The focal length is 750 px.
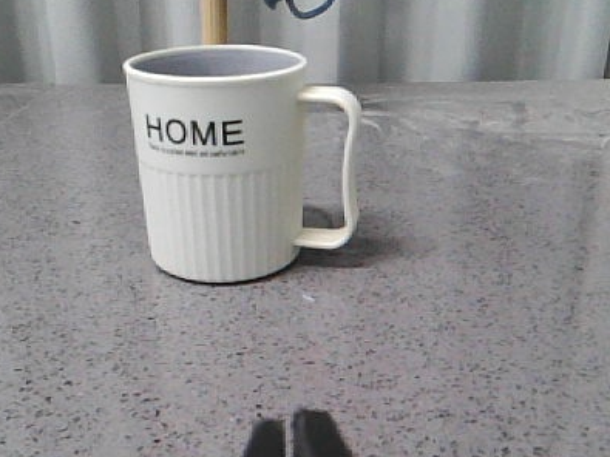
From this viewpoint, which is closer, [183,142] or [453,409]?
[453,409]

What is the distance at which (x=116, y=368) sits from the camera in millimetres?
280

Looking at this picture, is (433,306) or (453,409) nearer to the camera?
(453,409)

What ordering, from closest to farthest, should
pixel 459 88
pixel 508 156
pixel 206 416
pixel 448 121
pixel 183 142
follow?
pixel 206 416
pixel 183 142
pixel 508 156
pixel 448 121
pixel 459 88

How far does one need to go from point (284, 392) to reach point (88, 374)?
7.4 cm

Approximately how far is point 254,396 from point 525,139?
376 millimetres

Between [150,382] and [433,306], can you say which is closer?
[150,382]

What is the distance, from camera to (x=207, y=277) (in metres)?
0.34

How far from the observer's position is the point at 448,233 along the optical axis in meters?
0.40

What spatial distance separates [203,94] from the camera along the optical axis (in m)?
0.30

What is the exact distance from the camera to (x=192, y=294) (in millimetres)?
338

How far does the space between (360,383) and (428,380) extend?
25mm

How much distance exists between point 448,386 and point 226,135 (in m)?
0.13

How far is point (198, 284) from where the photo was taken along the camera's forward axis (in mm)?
347

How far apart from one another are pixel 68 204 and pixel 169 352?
19.2 cm

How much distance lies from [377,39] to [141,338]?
20.96 inches

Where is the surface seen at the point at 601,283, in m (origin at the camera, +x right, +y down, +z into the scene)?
(0.134, 0.025, 0.345)

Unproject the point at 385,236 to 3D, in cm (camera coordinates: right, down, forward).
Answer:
(4.2, 0.5, 40.0)

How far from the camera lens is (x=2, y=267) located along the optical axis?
368mm

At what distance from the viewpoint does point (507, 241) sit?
391 mm

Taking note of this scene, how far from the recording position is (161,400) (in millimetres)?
259

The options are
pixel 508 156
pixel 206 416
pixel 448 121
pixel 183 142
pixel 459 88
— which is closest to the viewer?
pixel 206 416

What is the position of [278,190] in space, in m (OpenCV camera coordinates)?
(-0.011, -0.016, 0.331)
